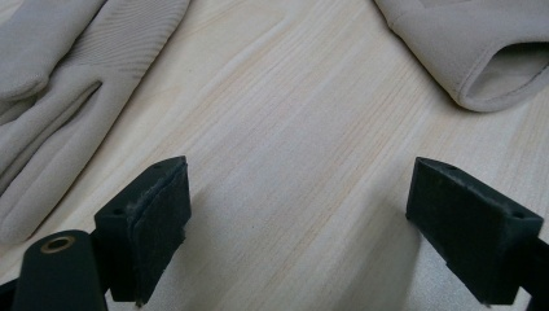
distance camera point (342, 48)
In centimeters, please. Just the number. 14.7
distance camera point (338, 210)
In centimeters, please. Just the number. 10.8
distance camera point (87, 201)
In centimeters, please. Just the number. 11.0
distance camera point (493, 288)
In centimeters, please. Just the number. 6.3
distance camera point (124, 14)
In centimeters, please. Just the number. 15.6
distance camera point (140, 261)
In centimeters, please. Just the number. 6.2
